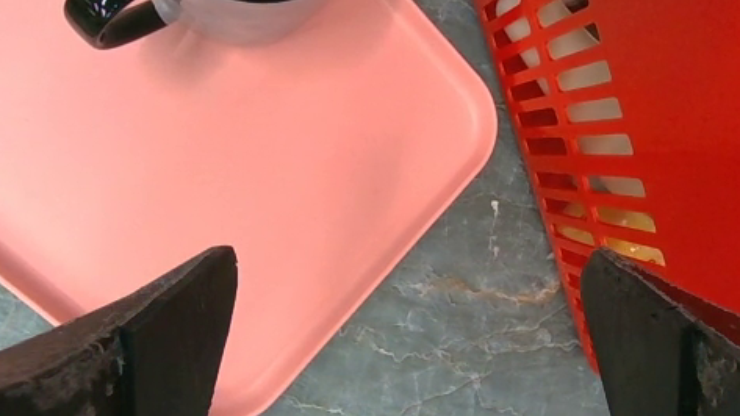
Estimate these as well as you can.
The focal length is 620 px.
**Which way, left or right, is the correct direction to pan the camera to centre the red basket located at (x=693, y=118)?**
right

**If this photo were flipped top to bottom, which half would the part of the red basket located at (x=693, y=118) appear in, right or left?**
right

